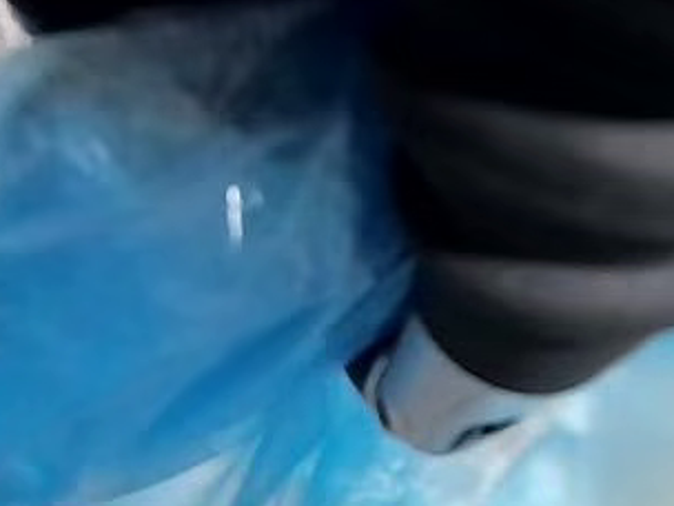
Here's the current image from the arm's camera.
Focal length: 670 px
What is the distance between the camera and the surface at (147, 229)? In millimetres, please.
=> 70
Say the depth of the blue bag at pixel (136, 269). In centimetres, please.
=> 7.2
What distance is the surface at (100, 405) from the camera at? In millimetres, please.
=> 80
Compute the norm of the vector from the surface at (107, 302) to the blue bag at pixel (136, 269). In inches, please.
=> 0.2
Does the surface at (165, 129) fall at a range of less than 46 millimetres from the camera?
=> No
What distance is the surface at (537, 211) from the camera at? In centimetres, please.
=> 5.1
